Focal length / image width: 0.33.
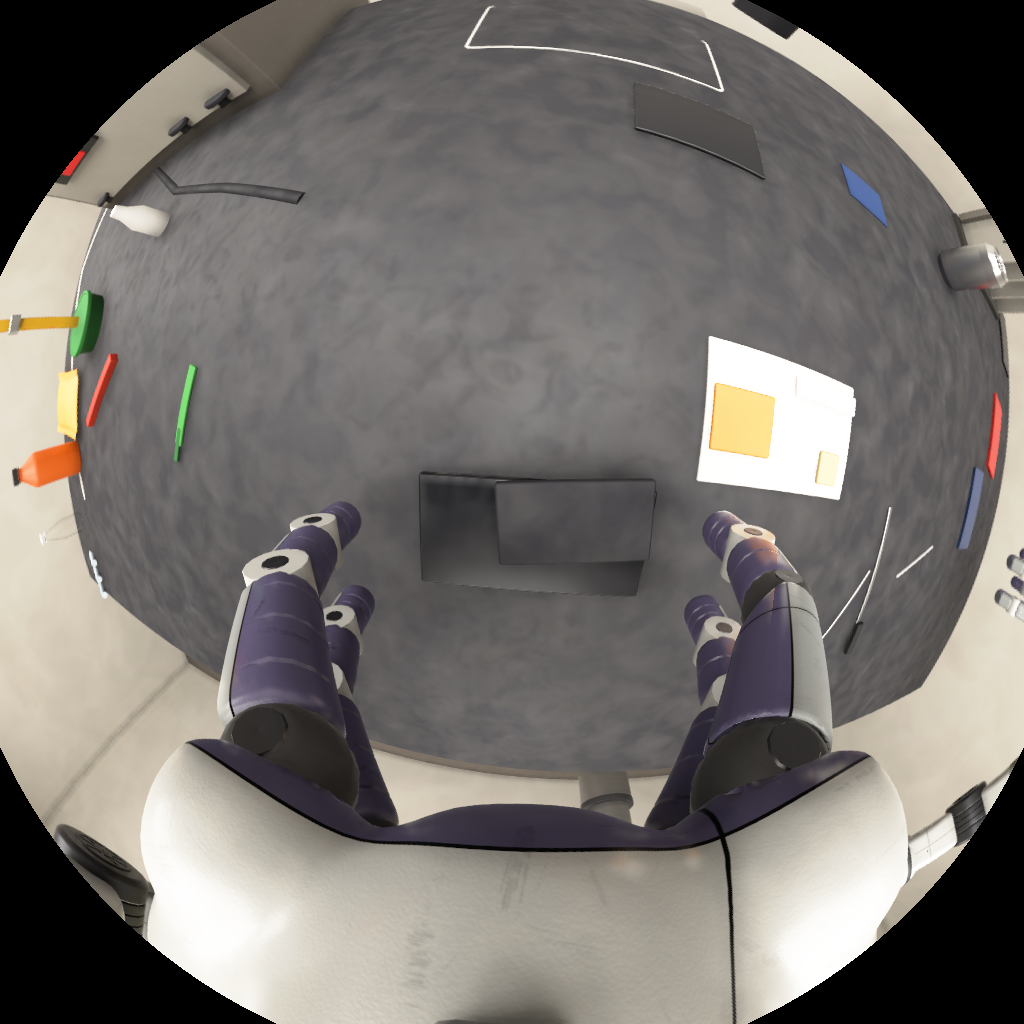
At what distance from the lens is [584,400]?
0.219 meters

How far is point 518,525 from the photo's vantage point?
22.9cm

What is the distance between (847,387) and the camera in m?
0.189

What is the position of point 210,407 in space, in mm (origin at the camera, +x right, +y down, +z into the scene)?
(-297, -103, 230)

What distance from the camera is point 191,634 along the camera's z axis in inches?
12.96

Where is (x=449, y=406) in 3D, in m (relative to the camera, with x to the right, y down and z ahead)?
(-0.043, -0.073, 0.225)

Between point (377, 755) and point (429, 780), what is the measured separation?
0.345 metres

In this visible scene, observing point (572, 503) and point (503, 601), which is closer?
point (572, 503)

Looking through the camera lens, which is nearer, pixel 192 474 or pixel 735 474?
pixel 735 474

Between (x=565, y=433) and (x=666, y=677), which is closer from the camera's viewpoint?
(x=565, y=433)

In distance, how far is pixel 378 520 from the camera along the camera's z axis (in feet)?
0.828

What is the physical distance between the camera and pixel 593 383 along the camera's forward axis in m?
0.215

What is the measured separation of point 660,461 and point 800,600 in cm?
16.5

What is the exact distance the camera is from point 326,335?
0.211 m

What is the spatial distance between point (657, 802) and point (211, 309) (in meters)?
0.480

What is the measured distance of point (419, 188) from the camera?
0.563 ft

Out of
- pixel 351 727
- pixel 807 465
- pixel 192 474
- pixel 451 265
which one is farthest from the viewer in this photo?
pixel 192 474

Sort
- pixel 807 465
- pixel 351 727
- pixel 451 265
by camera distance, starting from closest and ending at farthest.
pixel 351 727 → pixel 451 265 → pixel 807 465

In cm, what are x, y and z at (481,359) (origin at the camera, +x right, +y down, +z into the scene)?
(-2.1, -10.3, 21.4)

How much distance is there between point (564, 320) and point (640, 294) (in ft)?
0.198

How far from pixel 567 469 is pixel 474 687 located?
0.223 metres

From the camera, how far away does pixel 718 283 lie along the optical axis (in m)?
0.183

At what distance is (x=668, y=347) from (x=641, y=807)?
2235mm
